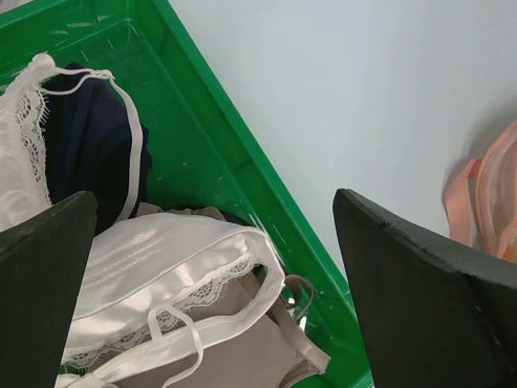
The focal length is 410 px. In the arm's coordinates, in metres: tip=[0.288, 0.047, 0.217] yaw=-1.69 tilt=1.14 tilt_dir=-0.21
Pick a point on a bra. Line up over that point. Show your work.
Bra: pixel (163, 265)
Going straight down, the gripper lands at: (188, 217)
Offset right in the picture ≈ -0.013 m
Offset up in the picture ≈ -0.024 m
Picture right, in the arm's axes = (cos(yaw), sin(yaw)) = (cos(-1.69), sin(-1.69)) = (-0.119, -0.993)
Picture up, in the arm's axes = (-sin(yaw), cos(yaw)) = (0.993, -0.119)
Move = offset right * picture right + offset up * picture up = -0.013 * (-0.119, -0.993) + (-0.024) * (0.993, -0.119) = (-0.022, 0.016) m
Goal = tip + move = (0.288, 0.047) + (-0.022, 0.016) = (0.266, 0.063) m
Distance to move = sqrt((-0.022)^2 + 0.016^2) = 0.027 m
Lined up to begin with (within 0.02 m)? 0.027 >= 0.02, so no
